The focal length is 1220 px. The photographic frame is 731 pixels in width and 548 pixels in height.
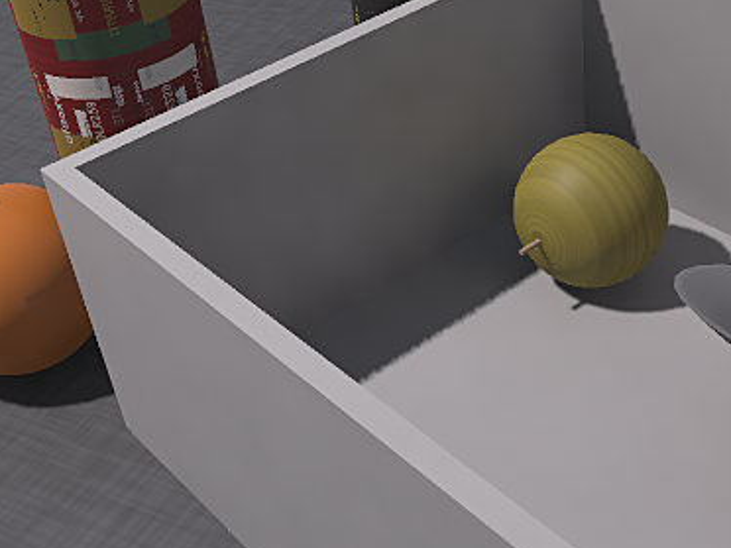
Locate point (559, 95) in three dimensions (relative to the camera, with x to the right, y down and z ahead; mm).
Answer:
(88, -81, 551)

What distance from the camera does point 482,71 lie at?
0.513 metres

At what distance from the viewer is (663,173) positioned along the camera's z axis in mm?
544

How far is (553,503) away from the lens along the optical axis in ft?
1.372

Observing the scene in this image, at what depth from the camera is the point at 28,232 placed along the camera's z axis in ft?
1.569

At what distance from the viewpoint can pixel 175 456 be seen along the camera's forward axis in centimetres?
44.4

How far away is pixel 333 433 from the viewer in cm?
30.9

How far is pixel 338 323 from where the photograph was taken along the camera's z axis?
0.513 m

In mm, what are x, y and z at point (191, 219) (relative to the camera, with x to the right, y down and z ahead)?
(-64, -20, 449)

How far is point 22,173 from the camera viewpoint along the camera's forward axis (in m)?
0.656

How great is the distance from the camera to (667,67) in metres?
0.511
